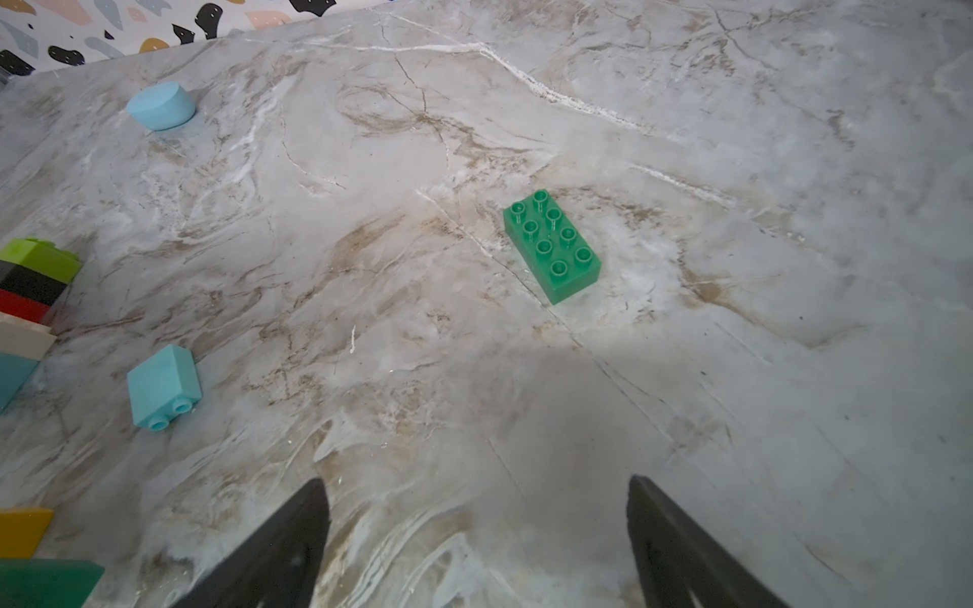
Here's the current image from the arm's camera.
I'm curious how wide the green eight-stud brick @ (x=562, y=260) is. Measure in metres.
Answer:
about 0.034 m
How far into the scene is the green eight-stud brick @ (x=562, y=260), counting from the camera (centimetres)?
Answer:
about 19.2 cm
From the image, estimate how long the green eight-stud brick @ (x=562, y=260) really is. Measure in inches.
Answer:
about 2.6 in
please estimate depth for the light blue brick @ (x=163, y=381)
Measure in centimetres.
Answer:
about 21.4 cm
